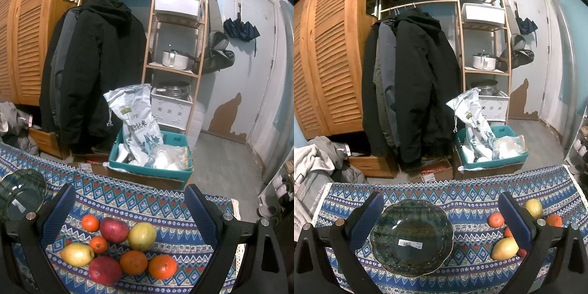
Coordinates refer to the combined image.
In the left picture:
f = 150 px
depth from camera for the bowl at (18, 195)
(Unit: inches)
13.6 inches

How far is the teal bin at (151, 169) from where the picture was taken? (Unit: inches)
22.9 inches

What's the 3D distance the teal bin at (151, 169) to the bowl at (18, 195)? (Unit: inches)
20.5 inches

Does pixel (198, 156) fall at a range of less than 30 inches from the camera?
nope

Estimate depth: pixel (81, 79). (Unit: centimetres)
52.9 centimetres

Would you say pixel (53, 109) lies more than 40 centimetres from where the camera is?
yep

